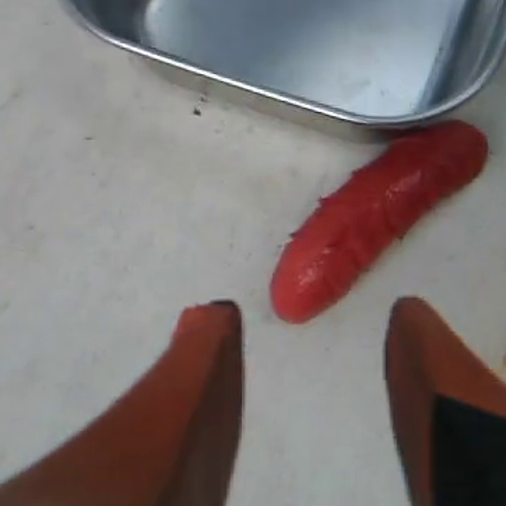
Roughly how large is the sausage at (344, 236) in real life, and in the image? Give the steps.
Physical size ≈ 9.4 cm
Opposite edges: (272, 302), (468, 125)
Size in pixels = √((468 − 272)² + (302 − 125)²) = 264 px
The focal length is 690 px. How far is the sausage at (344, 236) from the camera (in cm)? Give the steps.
Distance from the camera = focal length × physical size / size in pixels = 690 × 9.4 / 264 = 24.6 cm
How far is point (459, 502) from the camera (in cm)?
7.4
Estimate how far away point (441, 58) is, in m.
0.265
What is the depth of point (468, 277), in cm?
24.3
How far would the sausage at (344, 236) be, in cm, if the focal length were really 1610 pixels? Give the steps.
Distance from the camera = focal length × physical size / size in pixels = 1610 × 9.4 / 264 = 57.3 cm
